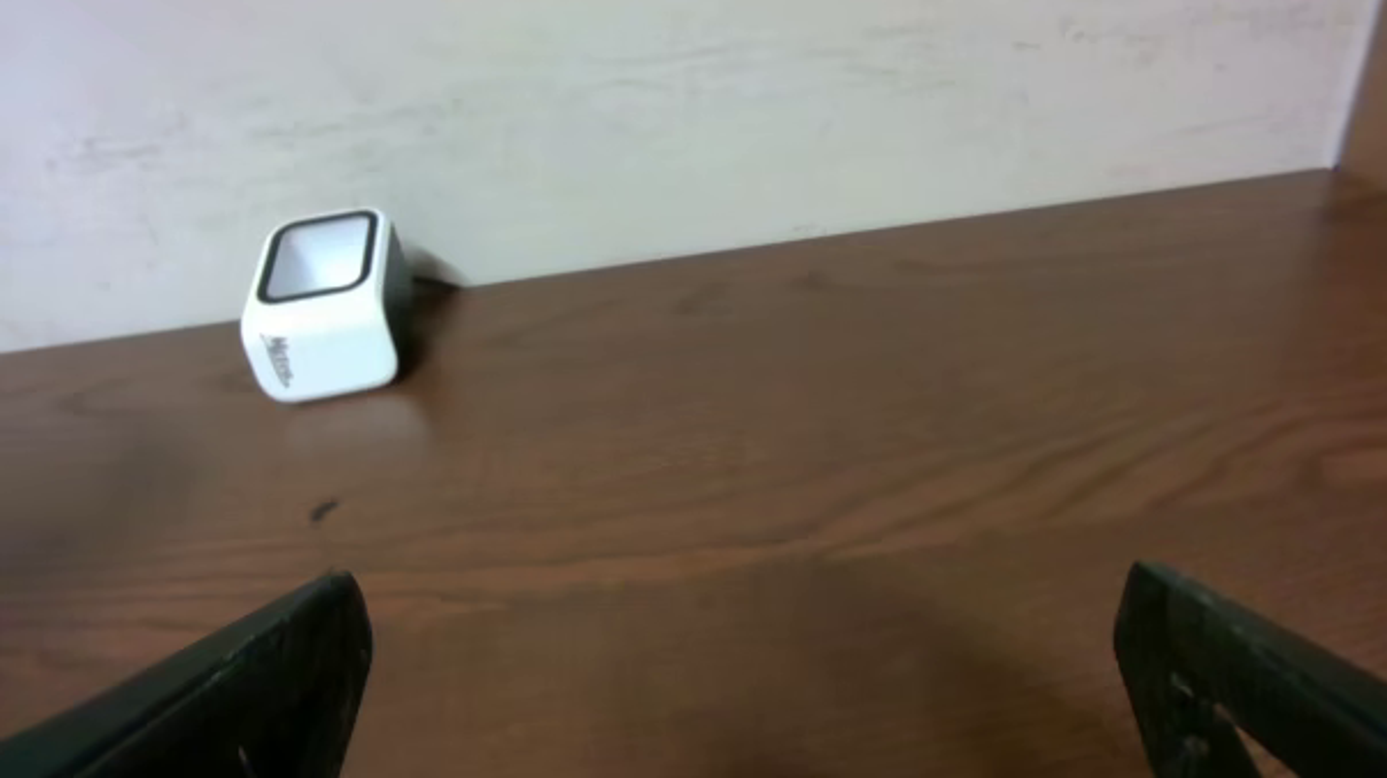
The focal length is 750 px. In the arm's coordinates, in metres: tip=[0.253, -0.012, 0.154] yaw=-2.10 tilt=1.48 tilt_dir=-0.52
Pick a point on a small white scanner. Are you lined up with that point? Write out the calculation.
Small white scanner: pixel (329, 306)
Spot straight below the gripper: below the image
Error right in the image ~ -0.265 m
Error up in the image ~ 0.352 m
Image right, in the arm's axes = (cos(yaw), sin(yaw)) = (cos(-2.10), sin(-2.10)) = (-0.505, -0.863)
Image up, in the arm's axes = (-sin(yaw), cos(yaw)) = (0.863, -0.505)
Move = error right * image right + error up * image up = -0.265 * (-0.505, -0.863) + 0.352 * (0.863, -0.505) = (0.438, 0.051) m
Goal = tip + move = (0.253, -0.012) + (0.438, 0.051) = (0.691, 0.039) m
Distance to move = sqrt(0.438**2 + 0.051**2) = 0.441 m
Lined up (within 0.02 m)? 0.441 >= 0.02, so no
